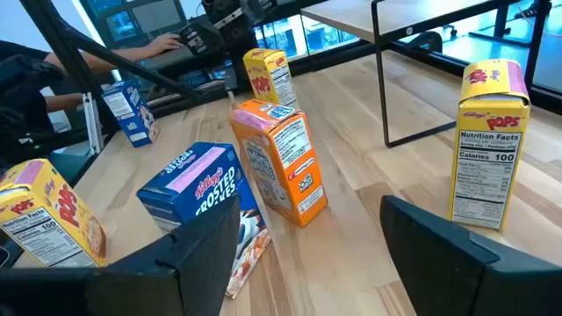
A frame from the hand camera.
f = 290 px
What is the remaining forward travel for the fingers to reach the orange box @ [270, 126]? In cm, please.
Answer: 14.4 cm forward.
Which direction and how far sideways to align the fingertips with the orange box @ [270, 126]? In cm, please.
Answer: Probably 2.5 cm left.
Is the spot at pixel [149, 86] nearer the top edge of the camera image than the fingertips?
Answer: Yes.
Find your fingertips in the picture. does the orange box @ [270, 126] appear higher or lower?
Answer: The orange box @ [270, 126] is higher in the picture.
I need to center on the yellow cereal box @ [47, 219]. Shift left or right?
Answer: My answer: left.
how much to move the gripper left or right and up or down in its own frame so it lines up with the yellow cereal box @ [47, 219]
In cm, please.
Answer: Shift 24.8 cm left and 9.9 cm down.
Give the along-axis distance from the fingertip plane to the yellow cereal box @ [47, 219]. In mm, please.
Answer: 144 mm in the pointing direction.
